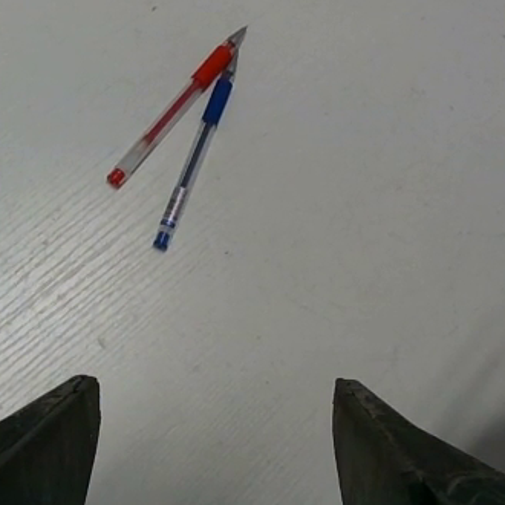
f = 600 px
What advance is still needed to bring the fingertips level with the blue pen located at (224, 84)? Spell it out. twenty-six centimetres
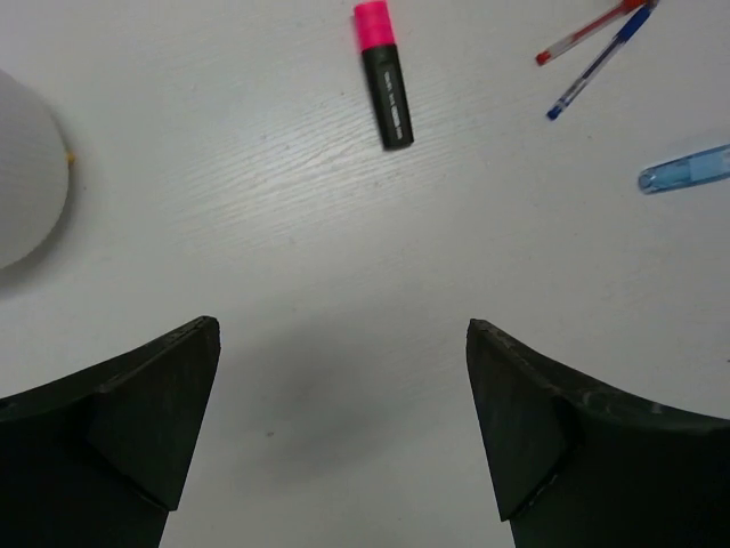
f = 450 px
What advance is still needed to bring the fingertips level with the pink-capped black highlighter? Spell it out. twenty-six centimetres
